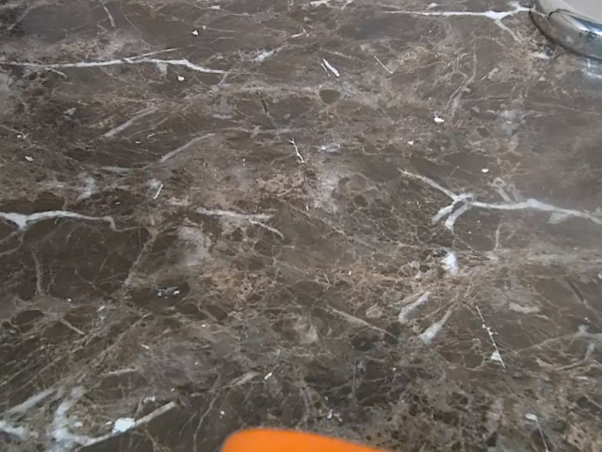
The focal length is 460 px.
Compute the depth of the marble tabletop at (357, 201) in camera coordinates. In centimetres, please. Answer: Approx. 29.4 centimeters.
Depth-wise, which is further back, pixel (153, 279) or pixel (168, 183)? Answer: Pixel (168, 183).
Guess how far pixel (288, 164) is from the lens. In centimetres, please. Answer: Approx. 32.4 centimeters.
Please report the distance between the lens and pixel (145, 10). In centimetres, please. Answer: Approx. 48.0 centimeters.
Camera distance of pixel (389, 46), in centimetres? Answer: Approx. 40.0 centimeters.
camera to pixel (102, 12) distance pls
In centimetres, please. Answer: Approx. 48.8 centimeters.
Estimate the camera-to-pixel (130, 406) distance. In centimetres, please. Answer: Approx. 22.8 centimeters.
